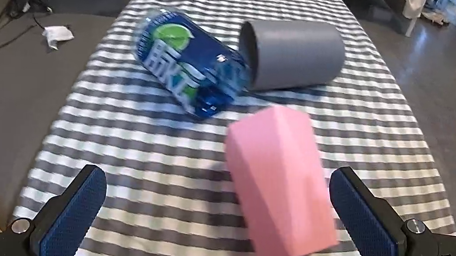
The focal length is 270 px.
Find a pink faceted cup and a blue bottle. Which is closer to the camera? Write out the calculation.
Pink faceted cup: at (280, 186), depth ≈ 14.8 cm
Blue bottle: at (186, 66), depth ≈ 21.6 cm
Depths: 14.8 < 21.6
Answer: pink faceted cup
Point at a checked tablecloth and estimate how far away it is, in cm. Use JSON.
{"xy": [156, 169], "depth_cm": 20.9}
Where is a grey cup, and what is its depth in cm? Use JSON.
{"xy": [293, 62], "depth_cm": 25.0}
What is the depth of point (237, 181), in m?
0.169
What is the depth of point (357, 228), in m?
0.080
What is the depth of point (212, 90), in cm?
23.0
